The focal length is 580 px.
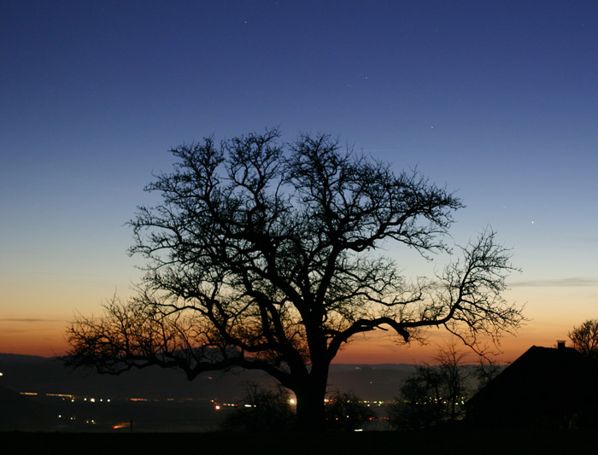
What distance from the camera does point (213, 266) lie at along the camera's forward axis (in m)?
18.4

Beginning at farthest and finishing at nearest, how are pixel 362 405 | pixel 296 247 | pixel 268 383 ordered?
pixel 362 405
pixel 268 383
pixel 296 247

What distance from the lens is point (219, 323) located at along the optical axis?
736 inches

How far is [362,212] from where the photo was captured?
19.5 meters

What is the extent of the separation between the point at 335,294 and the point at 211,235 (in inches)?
177

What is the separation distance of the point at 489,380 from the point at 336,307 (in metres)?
31.5

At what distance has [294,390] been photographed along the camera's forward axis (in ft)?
64.7

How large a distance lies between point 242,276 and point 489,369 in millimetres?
36180

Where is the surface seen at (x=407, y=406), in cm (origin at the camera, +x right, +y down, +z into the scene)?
(815, 1354, 4400)

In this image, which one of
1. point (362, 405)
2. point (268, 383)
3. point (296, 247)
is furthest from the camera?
point (362, 405)

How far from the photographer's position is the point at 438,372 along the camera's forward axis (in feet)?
141

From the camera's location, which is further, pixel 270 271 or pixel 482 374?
pixel 482 374

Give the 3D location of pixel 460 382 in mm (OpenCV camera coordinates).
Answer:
(11633, 11170, 42125)

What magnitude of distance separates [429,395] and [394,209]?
86.2 ft

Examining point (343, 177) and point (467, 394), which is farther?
point (467, 394)

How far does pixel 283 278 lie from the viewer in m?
19.0

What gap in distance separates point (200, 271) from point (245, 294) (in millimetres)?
1654

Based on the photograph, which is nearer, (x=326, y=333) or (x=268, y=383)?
(x=326, y=333)

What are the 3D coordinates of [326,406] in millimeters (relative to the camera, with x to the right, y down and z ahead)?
(2163, 13979, 45438)

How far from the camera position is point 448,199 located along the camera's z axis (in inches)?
770

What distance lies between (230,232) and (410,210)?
19.9 ft

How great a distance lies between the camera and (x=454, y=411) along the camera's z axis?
37.3 metres

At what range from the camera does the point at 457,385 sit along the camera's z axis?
40.9 meters
